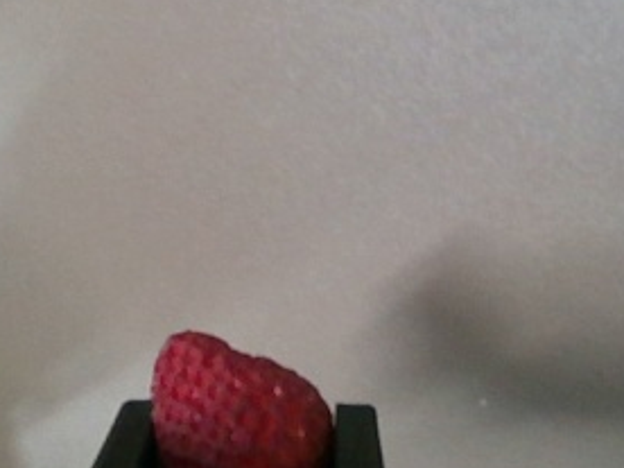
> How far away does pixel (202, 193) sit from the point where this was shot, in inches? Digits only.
9.1
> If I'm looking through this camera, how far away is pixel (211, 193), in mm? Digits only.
229
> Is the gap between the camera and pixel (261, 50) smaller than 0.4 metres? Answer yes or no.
yes
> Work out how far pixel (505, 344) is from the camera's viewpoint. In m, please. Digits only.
0.194
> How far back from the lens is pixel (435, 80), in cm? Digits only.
18.3
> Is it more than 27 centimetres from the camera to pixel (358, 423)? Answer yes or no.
no
